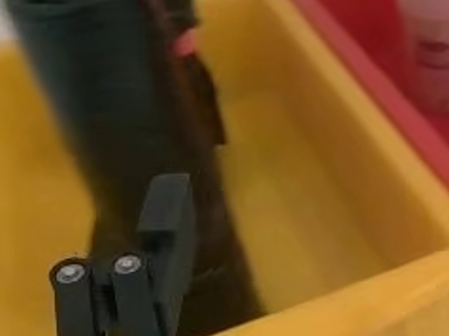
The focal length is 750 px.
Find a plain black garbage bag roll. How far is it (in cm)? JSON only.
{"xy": [83, 2], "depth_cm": 19.7}
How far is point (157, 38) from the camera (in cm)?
22.0
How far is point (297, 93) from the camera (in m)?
0.394
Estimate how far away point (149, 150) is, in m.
0.231
